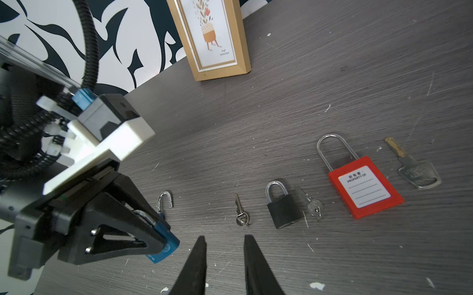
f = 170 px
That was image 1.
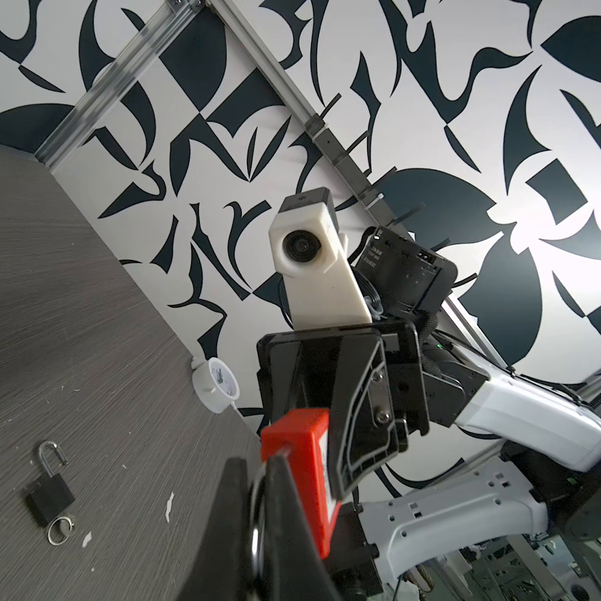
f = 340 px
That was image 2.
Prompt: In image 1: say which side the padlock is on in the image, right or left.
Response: Right

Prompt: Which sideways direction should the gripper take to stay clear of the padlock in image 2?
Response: Right

